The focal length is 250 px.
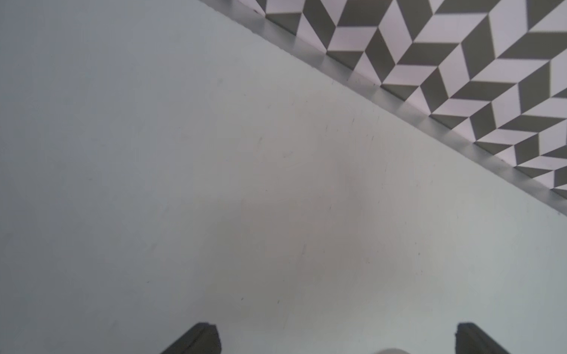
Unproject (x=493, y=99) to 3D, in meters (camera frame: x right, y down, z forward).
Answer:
(0.181, -0.063, 0.197)

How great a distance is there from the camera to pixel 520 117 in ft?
0.653

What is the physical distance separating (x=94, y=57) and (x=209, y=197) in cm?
9.7

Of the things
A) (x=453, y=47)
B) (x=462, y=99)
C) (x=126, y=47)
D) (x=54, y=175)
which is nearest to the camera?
(x=54, y=175)

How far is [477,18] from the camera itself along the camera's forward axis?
0.508 ft

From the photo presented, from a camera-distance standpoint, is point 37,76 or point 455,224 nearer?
point 37,76

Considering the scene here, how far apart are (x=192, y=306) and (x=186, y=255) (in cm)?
2.2

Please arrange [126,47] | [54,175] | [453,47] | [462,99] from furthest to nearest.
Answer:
[462,99], [453,47], [126,47], [54,175]

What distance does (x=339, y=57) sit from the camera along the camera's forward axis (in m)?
0.218

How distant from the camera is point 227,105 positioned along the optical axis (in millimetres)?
163

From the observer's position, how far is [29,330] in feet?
0.360

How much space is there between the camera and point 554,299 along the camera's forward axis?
0.593 ft

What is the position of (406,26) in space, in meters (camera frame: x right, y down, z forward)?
(0.092, -0.106, 0.179)

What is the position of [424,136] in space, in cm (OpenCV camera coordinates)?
(12.7, -3.4, 21.3)

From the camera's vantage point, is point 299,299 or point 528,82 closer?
point 299,299

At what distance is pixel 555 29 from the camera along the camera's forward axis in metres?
0.140

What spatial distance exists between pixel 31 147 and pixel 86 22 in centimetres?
7.3

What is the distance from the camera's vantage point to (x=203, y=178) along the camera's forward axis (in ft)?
0.473

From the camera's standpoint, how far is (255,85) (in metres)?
0.176

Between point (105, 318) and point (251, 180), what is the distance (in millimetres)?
86

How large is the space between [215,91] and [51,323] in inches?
5.05

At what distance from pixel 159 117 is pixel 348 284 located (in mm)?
140
